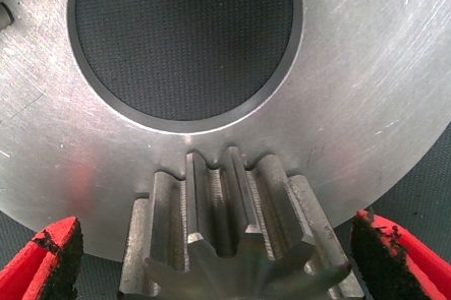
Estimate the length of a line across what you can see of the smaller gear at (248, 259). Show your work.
True span ≈ 4.4 cm
Endpoints: (124, 259), (347, 259)
Span in pixels = 347 - 124 = 223 px
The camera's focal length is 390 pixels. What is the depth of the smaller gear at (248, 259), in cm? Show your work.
Distance = focal length * true span / span in pixels = 390 * 4.4 / 223 = 7.7 cm
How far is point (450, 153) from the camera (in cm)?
10.9
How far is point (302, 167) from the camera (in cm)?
10.0
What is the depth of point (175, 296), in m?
0.077
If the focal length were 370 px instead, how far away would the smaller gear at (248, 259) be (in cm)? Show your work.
Distance = focal length * true span / span in pixels = 370 * 4.4 / 223 = 7.3 cm
